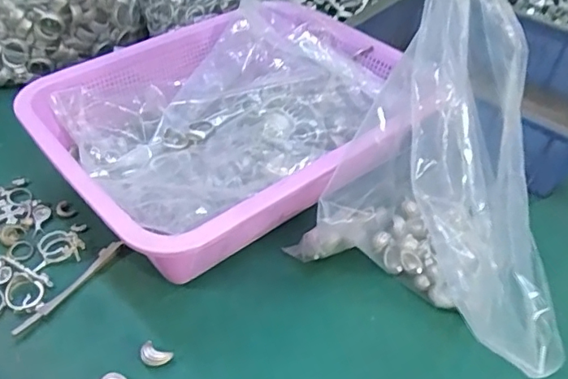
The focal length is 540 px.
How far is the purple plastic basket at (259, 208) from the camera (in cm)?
44.7
